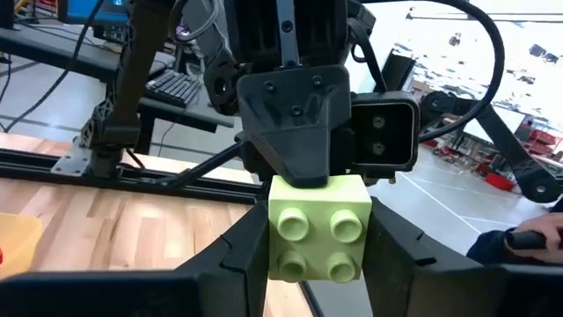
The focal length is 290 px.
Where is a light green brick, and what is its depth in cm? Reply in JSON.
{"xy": [318, 230], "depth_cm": 9.0}
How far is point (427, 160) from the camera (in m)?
5.34
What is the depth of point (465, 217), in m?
3.61
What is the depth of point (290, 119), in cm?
13.0
